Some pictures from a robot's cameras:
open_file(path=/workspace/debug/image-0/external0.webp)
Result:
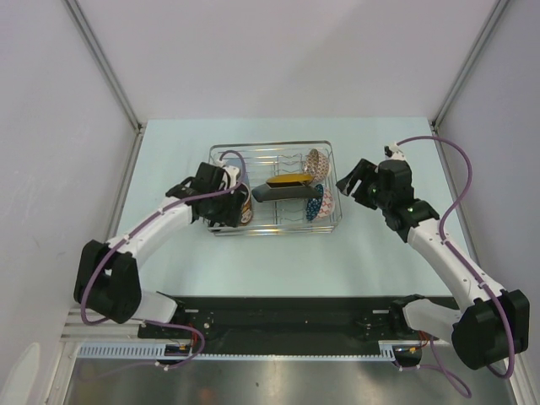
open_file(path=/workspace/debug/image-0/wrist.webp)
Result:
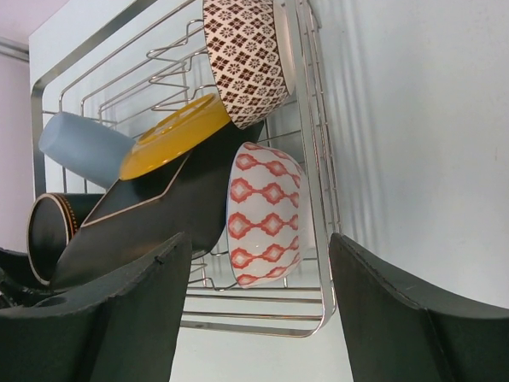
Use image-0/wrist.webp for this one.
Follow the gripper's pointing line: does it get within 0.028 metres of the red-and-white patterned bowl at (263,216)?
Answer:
No
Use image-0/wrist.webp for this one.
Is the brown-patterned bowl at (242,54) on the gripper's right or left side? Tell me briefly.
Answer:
Confirmed: left.
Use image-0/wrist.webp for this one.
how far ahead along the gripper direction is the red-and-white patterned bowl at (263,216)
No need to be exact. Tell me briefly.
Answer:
Approx. 0.05 metres.
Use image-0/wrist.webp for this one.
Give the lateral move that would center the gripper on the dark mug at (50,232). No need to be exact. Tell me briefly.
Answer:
About 0.21 metres left.
